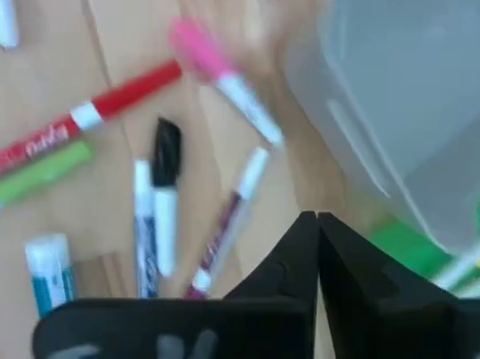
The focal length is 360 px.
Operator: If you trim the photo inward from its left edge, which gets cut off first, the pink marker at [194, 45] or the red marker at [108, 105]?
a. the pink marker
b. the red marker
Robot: b
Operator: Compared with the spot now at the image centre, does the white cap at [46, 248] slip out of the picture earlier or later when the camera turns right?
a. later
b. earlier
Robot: b
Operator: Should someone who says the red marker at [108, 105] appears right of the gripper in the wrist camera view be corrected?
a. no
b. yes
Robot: b
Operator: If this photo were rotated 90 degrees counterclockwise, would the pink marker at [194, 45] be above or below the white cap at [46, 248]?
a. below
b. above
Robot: b
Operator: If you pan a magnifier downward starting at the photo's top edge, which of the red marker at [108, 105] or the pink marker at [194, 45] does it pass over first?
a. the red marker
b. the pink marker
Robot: b
